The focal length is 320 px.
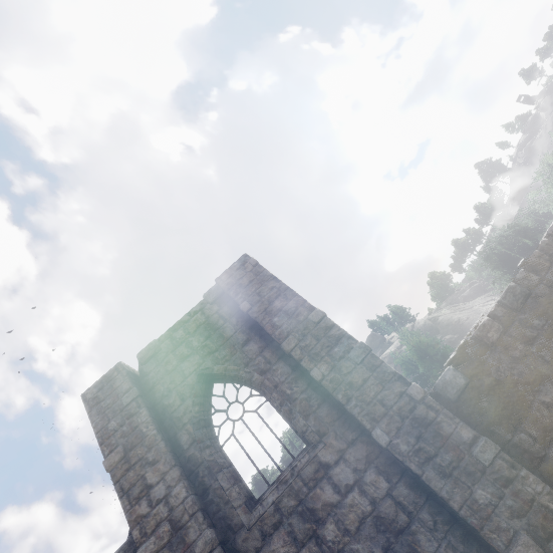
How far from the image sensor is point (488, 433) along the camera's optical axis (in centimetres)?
634

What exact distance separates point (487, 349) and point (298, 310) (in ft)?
13.6

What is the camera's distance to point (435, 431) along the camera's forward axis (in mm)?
6245

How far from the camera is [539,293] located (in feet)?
24.7

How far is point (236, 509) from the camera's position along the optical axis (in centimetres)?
649

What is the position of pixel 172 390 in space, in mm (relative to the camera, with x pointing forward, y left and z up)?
(8252, 2704, -2939)

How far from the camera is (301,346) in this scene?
25.5 feet

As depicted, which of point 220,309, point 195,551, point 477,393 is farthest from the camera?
point 220,309

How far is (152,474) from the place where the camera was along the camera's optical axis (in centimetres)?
693

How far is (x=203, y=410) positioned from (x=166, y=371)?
153 cm

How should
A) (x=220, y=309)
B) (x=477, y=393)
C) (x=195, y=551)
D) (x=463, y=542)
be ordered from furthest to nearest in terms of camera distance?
(x=220, y=309), (x=477, y=393), (x=195, y=551), (x=463, y=542)

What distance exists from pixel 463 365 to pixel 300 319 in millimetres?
3591

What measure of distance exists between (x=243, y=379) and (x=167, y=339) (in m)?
2.64

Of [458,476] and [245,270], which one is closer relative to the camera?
[458,476]

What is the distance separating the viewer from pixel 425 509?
19.4 feet

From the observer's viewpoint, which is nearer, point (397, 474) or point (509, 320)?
point (397, 474)

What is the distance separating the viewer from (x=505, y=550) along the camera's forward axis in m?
5.21

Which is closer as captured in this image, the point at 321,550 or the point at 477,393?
the point at 321,550

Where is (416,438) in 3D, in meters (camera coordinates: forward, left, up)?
(6.25, -2.56, -3.00)

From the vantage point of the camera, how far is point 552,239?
8156mm

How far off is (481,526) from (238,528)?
4.15 meters

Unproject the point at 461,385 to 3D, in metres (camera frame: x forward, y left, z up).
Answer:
(6.81, -3.71, -2.22)

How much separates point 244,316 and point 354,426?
383 cm
